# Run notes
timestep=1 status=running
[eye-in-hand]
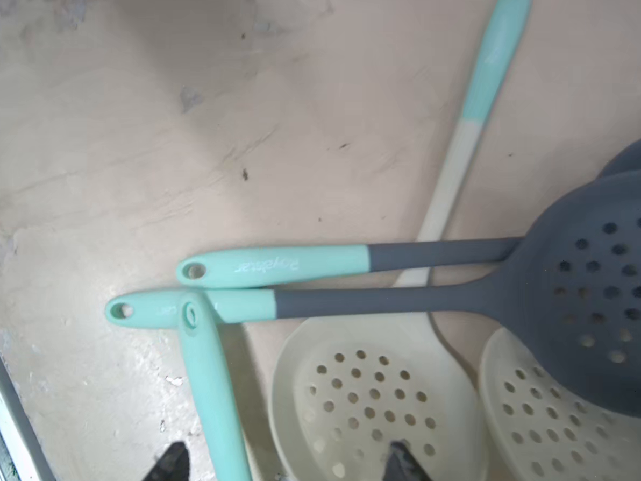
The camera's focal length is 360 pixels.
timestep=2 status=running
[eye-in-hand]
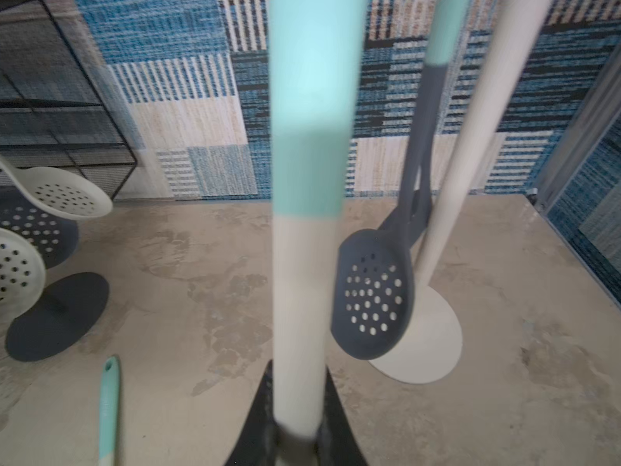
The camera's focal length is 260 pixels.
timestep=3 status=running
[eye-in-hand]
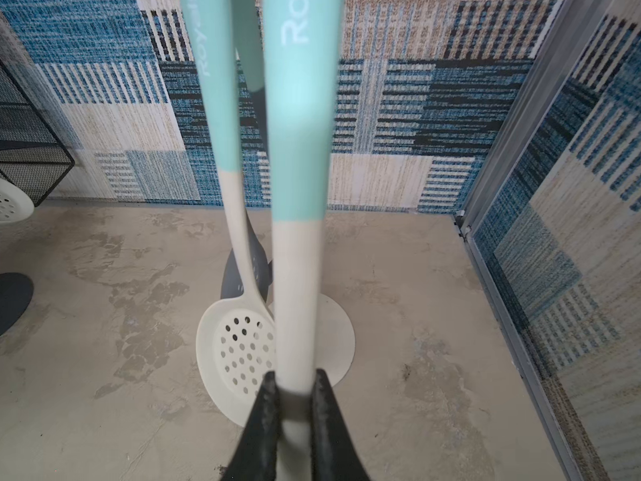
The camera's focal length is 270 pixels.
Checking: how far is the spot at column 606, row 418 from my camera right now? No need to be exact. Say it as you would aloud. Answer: thirty-three centimetres
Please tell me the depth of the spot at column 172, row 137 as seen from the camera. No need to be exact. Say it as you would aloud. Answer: forty-nine centimetres
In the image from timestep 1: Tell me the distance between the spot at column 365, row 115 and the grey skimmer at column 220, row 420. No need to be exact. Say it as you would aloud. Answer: nineteen centimetres
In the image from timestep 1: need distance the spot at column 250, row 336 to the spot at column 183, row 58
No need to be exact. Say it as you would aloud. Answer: eighteen centimetres
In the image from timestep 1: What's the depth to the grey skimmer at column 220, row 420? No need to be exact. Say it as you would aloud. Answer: seventeen centimetres
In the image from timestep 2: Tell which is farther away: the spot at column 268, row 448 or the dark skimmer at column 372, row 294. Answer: the dark skimmer at column 372, row 294
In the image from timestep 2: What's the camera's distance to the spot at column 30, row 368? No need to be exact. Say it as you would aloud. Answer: thirty-three centimetres
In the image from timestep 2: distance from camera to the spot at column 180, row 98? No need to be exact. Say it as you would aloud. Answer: forty-five centimetres
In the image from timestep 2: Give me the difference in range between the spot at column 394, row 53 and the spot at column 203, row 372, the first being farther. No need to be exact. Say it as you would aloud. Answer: eight centimetres
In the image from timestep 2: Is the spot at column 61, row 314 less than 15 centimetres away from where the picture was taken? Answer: nope
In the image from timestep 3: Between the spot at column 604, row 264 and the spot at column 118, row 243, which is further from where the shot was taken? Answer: the spot at column 118, row 243
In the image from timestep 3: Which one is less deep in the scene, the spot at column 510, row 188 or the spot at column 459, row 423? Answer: the spot at column 459, row 423
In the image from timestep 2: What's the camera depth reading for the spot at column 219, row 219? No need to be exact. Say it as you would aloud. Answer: fifty-two centimetres
